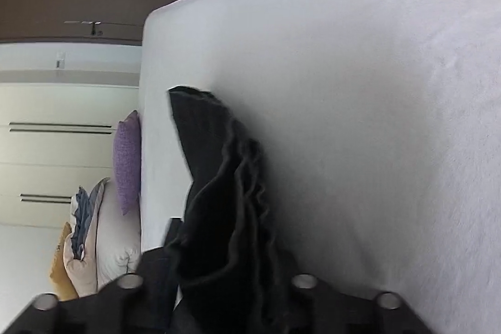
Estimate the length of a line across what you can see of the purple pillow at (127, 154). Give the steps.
Actual span ≈ 42.4 cm
Edges: (127, 117), (127, 212)
Span in pixels = 212 - 117 = 95 px
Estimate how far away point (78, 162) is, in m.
2.327
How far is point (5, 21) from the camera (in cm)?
197.4
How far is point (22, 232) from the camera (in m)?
2.327
